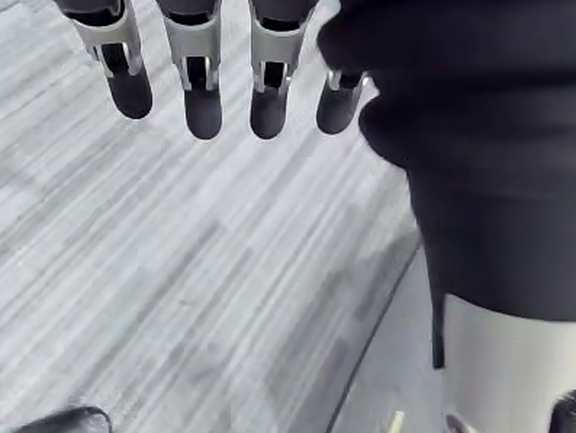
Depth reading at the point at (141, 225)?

Around 24.9 inches.

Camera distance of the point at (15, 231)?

Around 21.9 inches.

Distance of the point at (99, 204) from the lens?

Around 24.1 inches.

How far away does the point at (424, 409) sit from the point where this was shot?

Around 25.2 inches.

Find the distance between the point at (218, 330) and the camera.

Around 25.5 inches.

